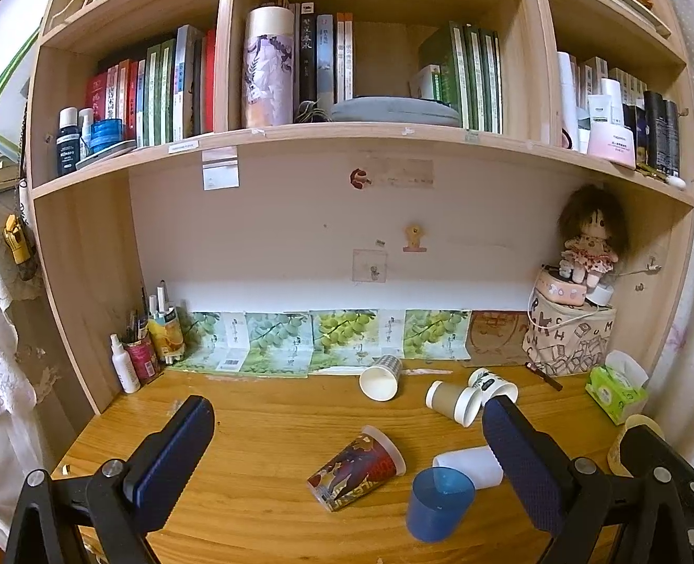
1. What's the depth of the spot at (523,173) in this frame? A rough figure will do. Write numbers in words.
Fifty-nine centimetres.
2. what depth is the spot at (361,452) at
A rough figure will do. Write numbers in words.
Thirty-six centimetres.
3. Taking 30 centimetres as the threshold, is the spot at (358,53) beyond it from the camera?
Yes.
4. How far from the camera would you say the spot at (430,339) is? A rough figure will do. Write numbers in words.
Seventy-two centimetres.
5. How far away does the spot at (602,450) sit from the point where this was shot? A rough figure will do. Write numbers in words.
Thirty-seven centimetres.
